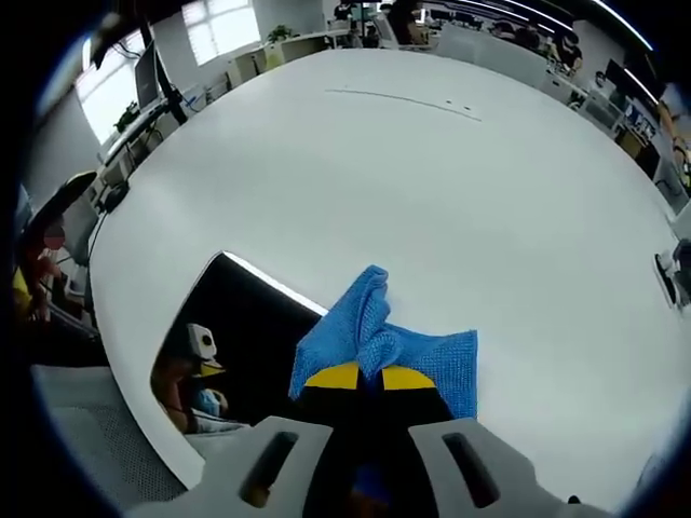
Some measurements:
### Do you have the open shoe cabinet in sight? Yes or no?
no

### Do you see a white table anywhere? Yes or no?
yes

### From where the camera sits, does the blue cleaning cloth lie nearer than pixel (373, 165)? Yes or no?
yes

